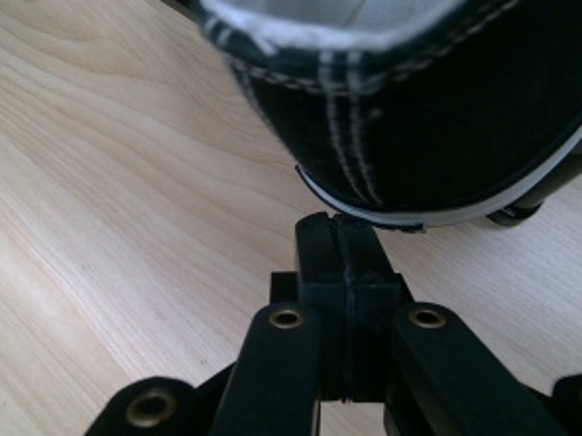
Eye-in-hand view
depth to the spot at pixel column 364, row 332 (mm) ... 80
the spot at pixel column 417, row 325 depth from viewpoint (mm) ... 70
the spot at pixel column 307, row 313 depth estimate (mm) ... 74
